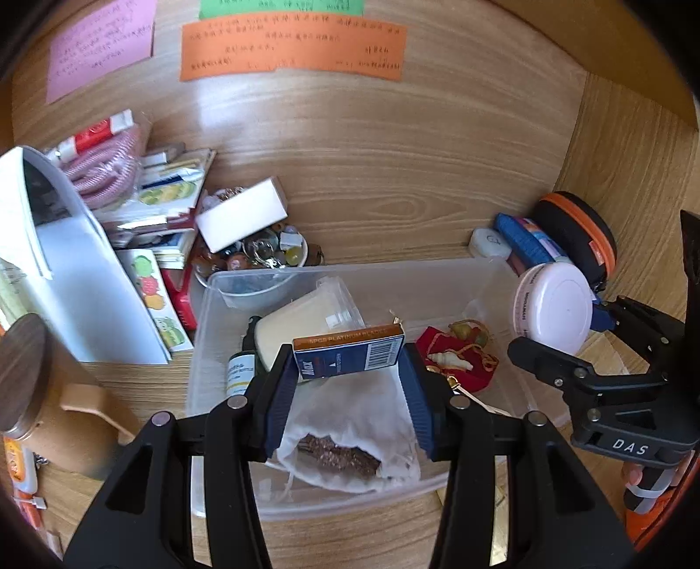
(1) Based on this photo, what's the distance between the surface at (x=383, y=505) and the surface at (x=286, y=348)? In mm, please. No need to be exact.
Solution: 85mm.
(2) Based on this photo, what's the distance between the surface at (x=578, y=309) and the surface at (x=168, y=255)? In mm, please. No need to be exact.
Solution: 271mm.
(3) Based on this photo, what's the distance between the surface at (x=362, y=202) and the surface at (x=327, y=230)? In mm, please. No need to be exact.
Solution: 52mm.
